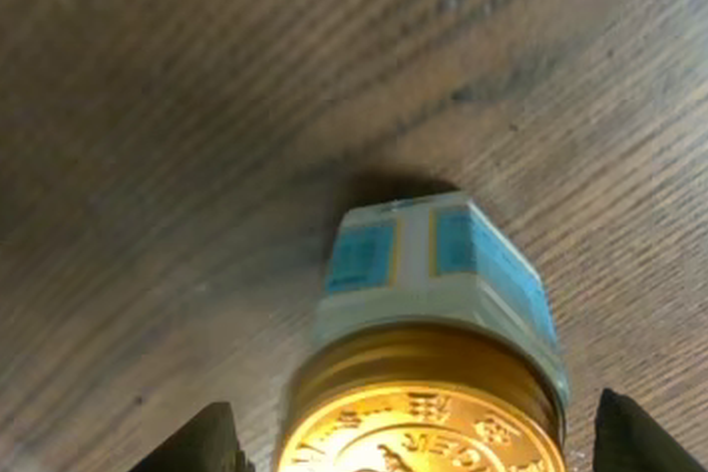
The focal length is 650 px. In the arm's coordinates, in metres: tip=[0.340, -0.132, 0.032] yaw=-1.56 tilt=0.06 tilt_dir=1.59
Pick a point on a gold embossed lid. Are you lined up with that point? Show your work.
Gold embossed lid: at (421, 469)
Spot straight below the gripper: (389, 437)
Error right in the picture ≈ 0.005 m
Error up in the picture ≈ 0.000 m
Picture right, in the arm's axes = (cos(yaw), sin(yaw)) = (cos(-1.56), sin(-1.56)) = (0.011, -1.000)
Picture up, in the arm's axes = (-sin(yaw), cos(yaw)) = (1.000, 0.011)
Move = error right × picture right + error up × picture up = 0.005 × (0.011, -1.000) + 0.000 × (1.000, 0.011) = (0.000, -0.005) m
Goal = tip + move = (0.340, -0.132) + (0.000, -0.005) = (0.340, -0.137) m
Distance to move = √(0.000² + (-0.005)²) = 0.005 m
Lined up (within 0.02 m)? 0.005 < 0.02, so yes
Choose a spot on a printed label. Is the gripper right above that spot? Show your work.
Printed label: at (363, 243)
Spot straight below the gripper: (389, 437)
Error right in the picture ≈ -0.007 m
Error up in the picture ≈ 0.016 m
Picture right, in the arm's axes = (cos(yaw), sin(yaw)) = (cos(-1.56), sin(-1.56)) = (0.011, -1.000)
Picture up, in the arm's axes = (-sin(yaw), cos(yaw)) = (1.000, 0.011)
Move = error right × picture right + error up × picture up = -0.007 × (0.011, -1.000) + 0.016 × (1.000, 0.011) = (0.016, 0.007) m
Goal = tip + move = (0.340, -0.132) + (0.016, 0.007) = (0.356, -0.125) m
Distance to move = √(0.016² + 0.007²) = 0.017 m
Lined up (within 0.02 m)? 0.017 < 0.02, so yes
